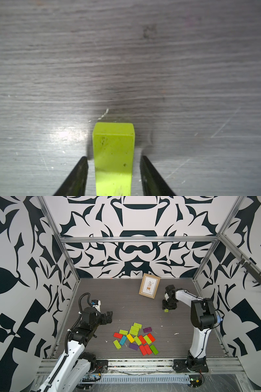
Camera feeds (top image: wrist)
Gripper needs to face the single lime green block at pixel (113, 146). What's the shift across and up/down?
Aligning the claw with the single lime green block at pixel (113, 146) in the tool frame takes 0.3 centimetres left and 2.9 centimetres up.
